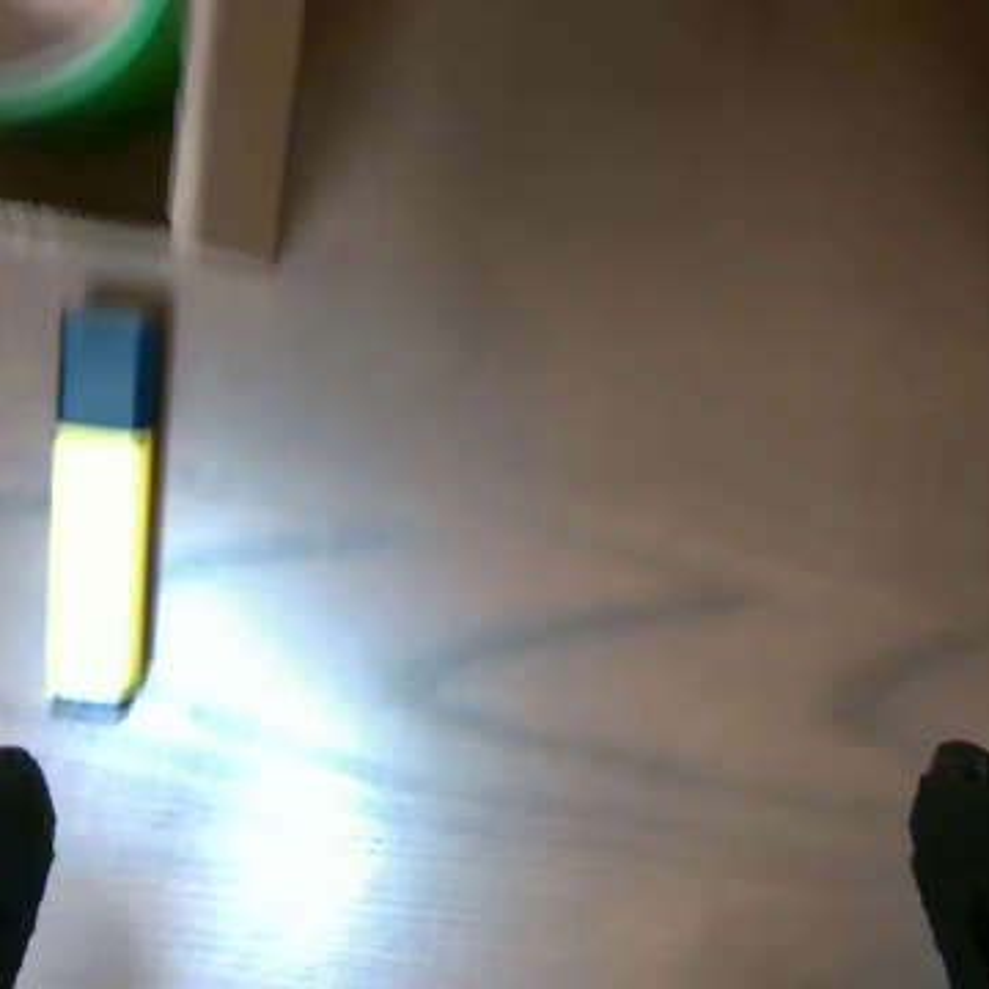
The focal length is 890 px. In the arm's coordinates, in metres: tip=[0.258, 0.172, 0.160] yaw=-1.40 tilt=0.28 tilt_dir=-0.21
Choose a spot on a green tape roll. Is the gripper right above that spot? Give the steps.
Green tape roll: at (86, 81)
Where the gripper would land: (415, 513)
Error right in the picture ≈ -0.073 m
Error up in the picture ≈ 0.106 m
Picture right, in the arm's axes = (cos(yaw), sin(yaw)) = (cos(-1.40), sin(-1.40)) = (0.170, -0.985)
Picture up, in the arm's axes = (-sin(yaw), cos(yaw)) = (0.985, 0.170)
Move = error right × picture right + error up × picture up = -0.073 × (0.170, -0.985) + 0.106 × (0.985, 0.170) = (0.092, 0.090) m
New position = tip + move = (0.258, 0.172) + (0.092, 0.090) = (0.350, 0.262) m
Distance to move = √(0.092² + 0.090²) = 0.129 m
Lined up (within 0.02 m)? 0.129 ≥ 0.02, so no
